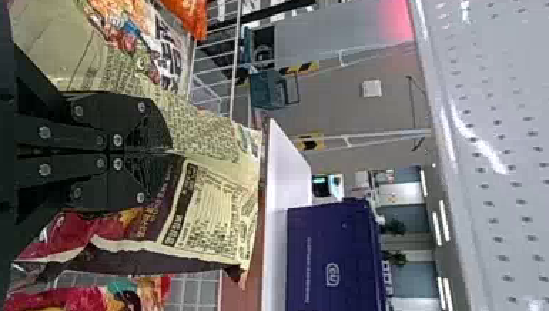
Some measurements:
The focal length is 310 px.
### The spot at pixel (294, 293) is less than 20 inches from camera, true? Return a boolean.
false

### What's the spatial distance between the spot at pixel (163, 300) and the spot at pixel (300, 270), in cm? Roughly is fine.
87 centimetres

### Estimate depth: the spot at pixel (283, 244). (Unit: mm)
1175 millimetres

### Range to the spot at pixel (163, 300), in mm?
345 millimetres

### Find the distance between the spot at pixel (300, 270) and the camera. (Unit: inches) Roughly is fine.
45 inches

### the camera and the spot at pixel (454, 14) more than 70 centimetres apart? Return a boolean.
false

